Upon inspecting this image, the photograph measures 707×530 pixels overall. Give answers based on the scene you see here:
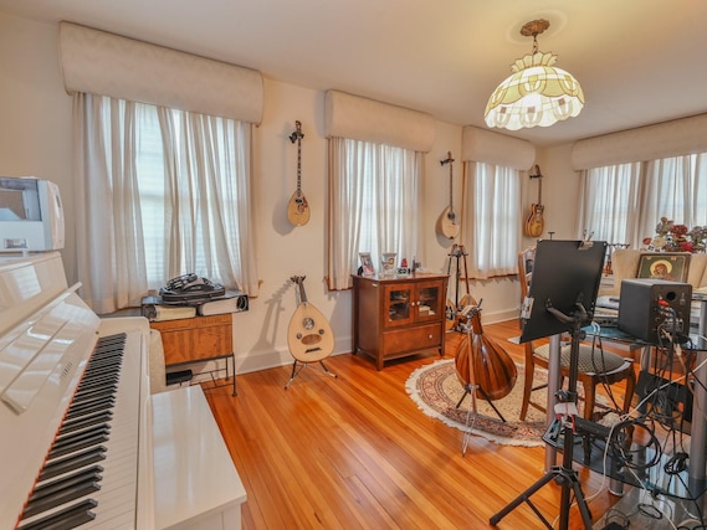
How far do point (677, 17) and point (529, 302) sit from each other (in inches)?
84.2

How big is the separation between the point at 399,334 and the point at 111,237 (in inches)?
90.7

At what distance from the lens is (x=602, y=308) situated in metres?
1.89

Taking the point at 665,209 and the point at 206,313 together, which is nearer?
the point at 206,313

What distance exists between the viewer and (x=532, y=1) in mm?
1768

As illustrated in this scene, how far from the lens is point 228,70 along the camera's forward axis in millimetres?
2518

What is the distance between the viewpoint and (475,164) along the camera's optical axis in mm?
4023

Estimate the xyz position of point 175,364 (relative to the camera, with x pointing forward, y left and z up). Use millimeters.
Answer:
(2271, 1187, -668)

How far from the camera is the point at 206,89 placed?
244 cm

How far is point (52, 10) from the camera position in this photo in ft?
6.49

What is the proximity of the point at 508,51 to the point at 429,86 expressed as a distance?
728 mm

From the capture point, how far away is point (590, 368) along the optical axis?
167cm

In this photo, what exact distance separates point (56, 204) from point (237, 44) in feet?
4.93

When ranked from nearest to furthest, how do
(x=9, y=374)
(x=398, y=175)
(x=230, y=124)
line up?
(x=9, y=374)
(x=230, y=124)
(x=398, y=175)

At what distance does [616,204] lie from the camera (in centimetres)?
406

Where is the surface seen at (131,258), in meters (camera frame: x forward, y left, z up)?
(2.36, 1.54, 0.04)

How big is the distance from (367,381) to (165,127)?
2423 mm

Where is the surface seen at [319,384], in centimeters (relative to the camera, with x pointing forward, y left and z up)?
(262, 26, -94)

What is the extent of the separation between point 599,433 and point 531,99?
192cm

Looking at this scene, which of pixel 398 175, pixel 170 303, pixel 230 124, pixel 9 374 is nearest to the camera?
pixel 9 374

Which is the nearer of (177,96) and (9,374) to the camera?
(9,374)

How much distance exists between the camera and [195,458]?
0.97 m

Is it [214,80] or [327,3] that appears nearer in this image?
[327,3]
